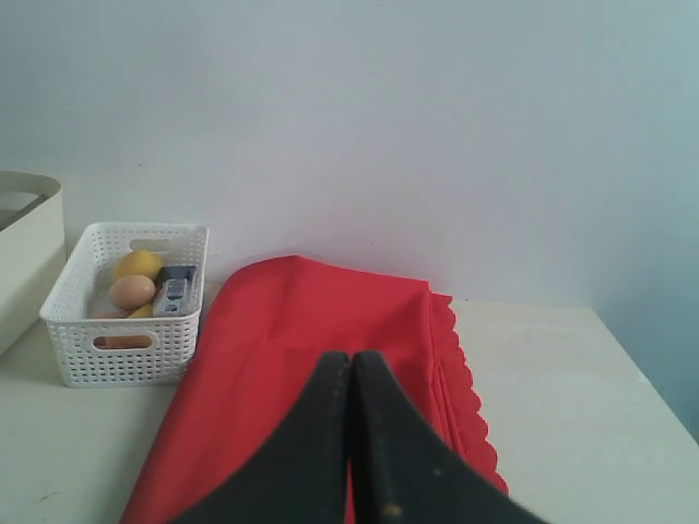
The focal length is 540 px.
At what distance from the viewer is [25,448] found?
0.482 meters

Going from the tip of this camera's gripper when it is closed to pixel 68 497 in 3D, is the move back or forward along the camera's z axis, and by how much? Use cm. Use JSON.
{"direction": "forward", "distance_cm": 32.4}

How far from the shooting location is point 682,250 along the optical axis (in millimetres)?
739

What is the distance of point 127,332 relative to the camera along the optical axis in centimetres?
52.6

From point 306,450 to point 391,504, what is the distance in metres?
0.018

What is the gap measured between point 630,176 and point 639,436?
0.312 m

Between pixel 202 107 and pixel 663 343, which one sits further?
pixel 663 343

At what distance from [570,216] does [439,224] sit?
0.171 m

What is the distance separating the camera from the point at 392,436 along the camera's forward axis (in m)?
0.082

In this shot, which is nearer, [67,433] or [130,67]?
[67,433]

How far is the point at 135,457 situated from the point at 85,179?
0.361m

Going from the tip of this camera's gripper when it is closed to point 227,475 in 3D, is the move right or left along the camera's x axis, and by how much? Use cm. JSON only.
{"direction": "left", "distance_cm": 10.3}

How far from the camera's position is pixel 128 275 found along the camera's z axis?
0.647 meters

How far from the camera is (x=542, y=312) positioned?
768 mm

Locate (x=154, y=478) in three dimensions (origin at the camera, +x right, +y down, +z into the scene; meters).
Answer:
(-0.154, 0.190, 0.435)

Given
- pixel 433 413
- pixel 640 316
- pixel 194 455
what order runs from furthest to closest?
1. pixel 640 316
2. pixel 433 413
3. pixel 194 455

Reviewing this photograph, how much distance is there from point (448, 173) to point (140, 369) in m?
0.422

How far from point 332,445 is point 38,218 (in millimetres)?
608

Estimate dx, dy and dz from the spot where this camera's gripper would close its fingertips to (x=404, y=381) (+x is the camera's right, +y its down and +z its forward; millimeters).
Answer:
(61, 119, 465)

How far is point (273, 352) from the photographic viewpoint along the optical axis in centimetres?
61.1

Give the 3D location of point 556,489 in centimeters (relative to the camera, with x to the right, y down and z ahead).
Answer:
(19.3, 22.9, 50.1)

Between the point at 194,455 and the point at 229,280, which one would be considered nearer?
the point at 194,455

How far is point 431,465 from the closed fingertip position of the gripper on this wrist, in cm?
4.7

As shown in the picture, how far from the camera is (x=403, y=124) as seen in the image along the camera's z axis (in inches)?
25.49

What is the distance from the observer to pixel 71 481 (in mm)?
457

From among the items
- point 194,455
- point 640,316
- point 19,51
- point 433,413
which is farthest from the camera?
point 640,316

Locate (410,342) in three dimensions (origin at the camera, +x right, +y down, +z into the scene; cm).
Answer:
(7.5, 12.0, 64.2)
